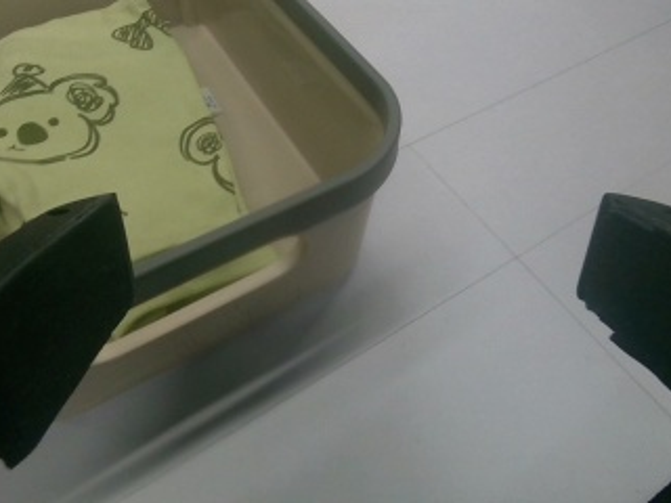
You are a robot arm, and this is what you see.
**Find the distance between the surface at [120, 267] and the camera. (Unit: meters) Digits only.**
0.084

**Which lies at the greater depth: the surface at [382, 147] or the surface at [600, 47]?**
surface at [600, 47]

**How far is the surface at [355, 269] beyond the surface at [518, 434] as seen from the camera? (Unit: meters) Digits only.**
0.039

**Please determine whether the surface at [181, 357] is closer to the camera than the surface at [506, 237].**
yes

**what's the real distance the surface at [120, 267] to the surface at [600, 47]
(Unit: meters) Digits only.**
0.368

